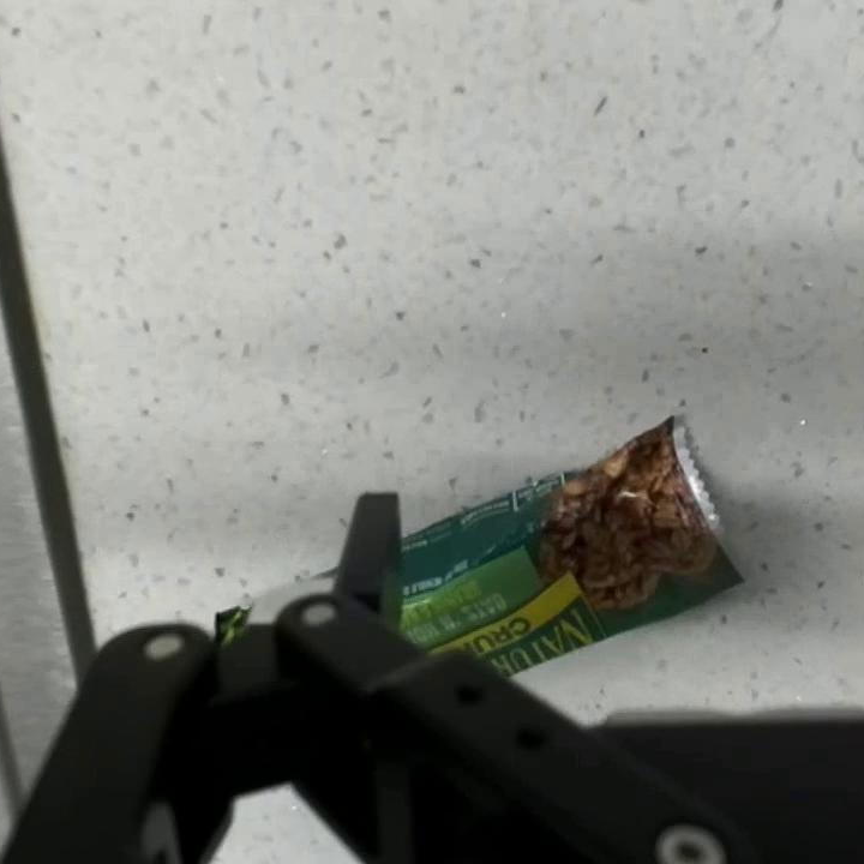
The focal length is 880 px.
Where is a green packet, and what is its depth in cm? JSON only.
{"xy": [583, 556], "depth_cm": 20.4}
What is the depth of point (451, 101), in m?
0.187
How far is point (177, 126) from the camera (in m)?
0.190
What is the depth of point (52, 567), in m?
0.231
